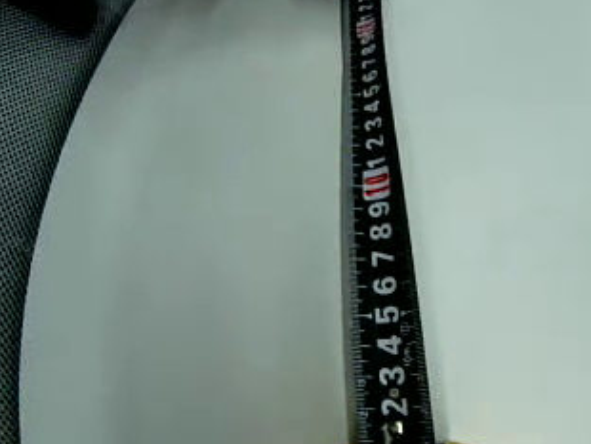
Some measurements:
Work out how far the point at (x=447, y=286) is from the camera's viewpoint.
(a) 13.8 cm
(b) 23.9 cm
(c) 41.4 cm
(a)

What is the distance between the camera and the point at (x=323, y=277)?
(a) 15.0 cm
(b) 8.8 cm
(a)

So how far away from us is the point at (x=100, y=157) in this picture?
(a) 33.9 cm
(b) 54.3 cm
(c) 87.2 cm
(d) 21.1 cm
(d)

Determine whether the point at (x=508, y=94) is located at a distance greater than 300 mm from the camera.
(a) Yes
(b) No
(b)

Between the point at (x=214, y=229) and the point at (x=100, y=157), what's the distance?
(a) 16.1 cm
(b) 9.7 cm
(b)

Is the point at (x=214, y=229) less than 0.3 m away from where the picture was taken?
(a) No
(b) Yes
(b)

